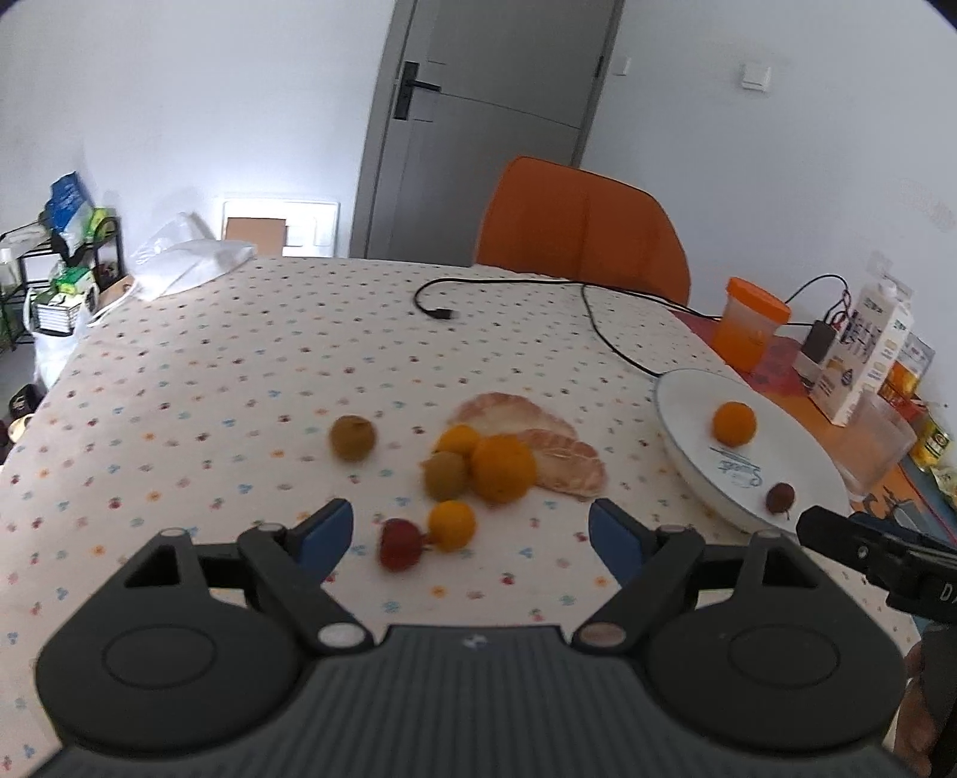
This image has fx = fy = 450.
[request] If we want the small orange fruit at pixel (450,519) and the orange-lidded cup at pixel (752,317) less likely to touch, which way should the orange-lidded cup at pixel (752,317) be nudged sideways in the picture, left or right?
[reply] right
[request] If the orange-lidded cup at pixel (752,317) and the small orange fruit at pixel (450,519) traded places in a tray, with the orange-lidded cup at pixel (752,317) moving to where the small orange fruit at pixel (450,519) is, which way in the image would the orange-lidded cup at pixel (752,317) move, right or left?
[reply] left
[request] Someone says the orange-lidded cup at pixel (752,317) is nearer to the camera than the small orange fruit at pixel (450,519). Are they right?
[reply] no
